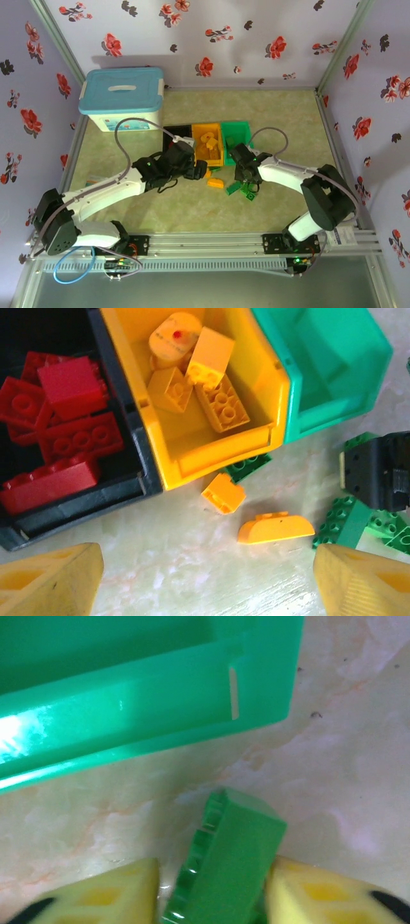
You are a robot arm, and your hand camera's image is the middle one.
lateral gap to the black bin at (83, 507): left 10cm
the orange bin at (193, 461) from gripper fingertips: 12cm
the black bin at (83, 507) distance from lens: 19cm
